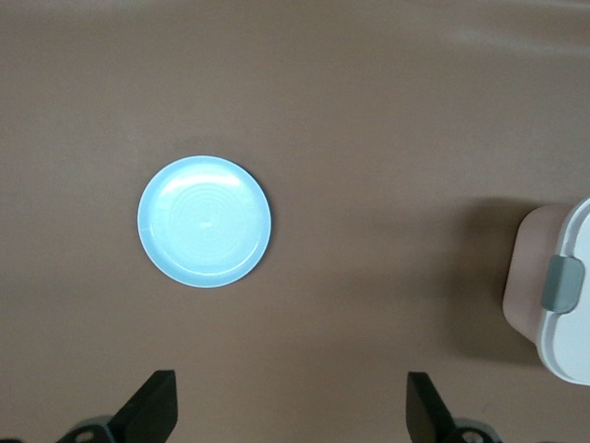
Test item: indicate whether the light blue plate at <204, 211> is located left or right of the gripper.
Left.
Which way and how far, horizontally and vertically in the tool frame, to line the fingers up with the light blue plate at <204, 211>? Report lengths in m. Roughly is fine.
0.15 metres to the left, 0.08 metres up.
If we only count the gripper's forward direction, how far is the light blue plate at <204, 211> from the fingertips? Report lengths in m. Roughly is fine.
~0.40 metres.
